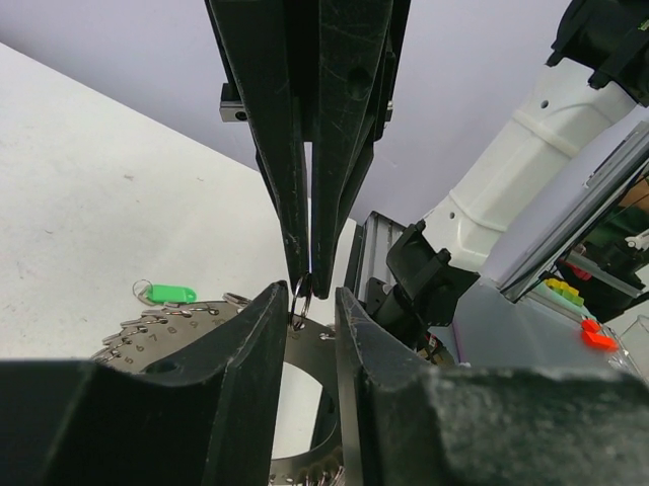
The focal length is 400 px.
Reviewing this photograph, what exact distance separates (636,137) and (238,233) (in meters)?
0.588

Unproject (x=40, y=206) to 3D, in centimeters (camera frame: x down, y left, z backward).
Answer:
(-4.4, 29.7, -41.5)

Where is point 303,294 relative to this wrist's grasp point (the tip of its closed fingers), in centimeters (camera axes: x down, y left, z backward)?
(0.1, 0.2, -0.6)

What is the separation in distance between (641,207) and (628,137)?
31.99 inches

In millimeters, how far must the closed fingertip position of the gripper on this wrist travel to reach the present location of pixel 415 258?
281

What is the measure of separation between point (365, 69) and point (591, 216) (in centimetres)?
65.7

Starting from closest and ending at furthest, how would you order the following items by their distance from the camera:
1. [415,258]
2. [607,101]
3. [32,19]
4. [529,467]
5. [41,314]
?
[529,467], [607,101], [41,314], [415,258], [32,19]

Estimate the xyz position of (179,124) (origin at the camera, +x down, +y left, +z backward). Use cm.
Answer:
(-22.4, 25.8, -71.8)

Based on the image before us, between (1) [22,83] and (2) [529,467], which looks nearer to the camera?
(2) [529,467]

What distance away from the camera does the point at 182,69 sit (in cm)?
66.9

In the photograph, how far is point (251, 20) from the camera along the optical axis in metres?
0.117

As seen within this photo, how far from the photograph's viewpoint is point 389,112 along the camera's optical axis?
0.181m

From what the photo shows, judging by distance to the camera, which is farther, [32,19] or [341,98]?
[32,19]

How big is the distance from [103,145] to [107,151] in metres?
0.016

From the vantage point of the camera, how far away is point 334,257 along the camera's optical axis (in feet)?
0.504

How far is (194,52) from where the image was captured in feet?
2.138

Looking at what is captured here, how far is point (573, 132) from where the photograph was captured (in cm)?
32.0

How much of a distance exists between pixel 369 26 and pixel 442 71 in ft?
1.822

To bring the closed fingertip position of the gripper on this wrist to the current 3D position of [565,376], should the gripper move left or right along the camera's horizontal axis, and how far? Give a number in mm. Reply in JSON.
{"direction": "right", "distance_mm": 26}

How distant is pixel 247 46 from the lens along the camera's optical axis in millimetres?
121

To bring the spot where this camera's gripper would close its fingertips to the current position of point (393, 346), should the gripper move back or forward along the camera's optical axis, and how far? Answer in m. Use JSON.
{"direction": "back", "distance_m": 0.061}

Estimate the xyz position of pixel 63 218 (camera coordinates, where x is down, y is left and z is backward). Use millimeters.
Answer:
(-31, 274, -418)

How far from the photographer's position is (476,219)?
36.7 cm

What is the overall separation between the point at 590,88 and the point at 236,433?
356 millimetres

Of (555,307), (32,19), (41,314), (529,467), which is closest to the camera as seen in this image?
(529,467)

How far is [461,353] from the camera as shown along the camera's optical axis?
21.33 inches

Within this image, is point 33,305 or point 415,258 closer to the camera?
point 33,305
